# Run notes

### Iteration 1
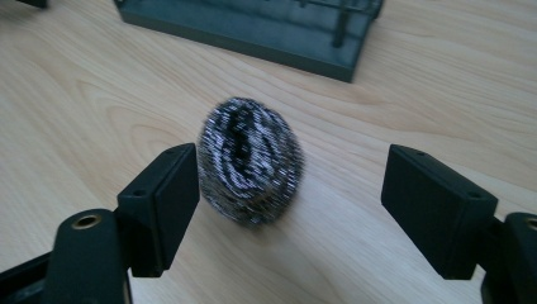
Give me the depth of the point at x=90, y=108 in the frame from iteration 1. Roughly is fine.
205 millimeters

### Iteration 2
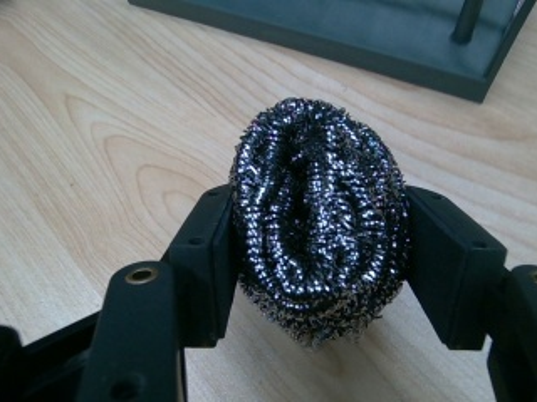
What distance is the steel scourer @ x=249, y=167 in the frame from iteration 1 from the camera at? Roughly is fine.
132 millimeters
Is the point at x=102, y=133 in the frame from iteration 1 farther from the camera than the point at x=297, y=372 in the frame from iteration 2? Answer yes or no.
yes
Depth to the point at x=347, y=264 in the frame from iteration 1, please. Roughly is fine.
139 millimeters
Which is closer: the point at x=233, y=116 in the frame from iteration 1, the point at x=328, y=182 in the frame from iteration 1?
the point at x=233, y=116 in the frame from iteration 1
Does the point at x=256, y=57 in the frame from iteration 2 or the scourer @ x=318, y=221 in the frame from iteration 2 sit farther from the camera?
the point at x=256, y=57 in the frame from iteration 2
